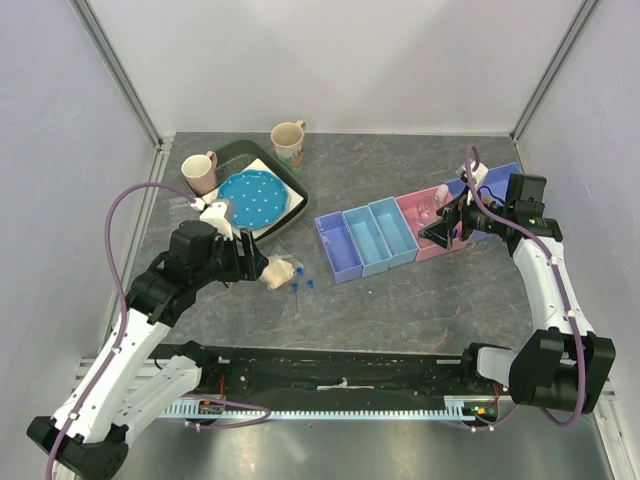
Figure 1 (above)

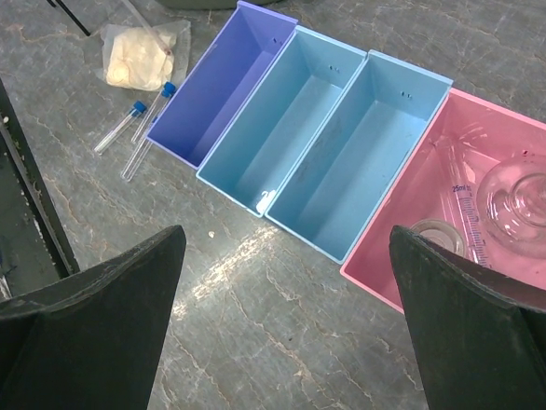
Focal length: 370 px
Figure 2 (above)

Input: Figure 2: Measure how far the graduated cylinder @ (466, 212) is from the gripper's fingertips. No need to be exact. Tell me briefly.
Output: Close to 208 mm.
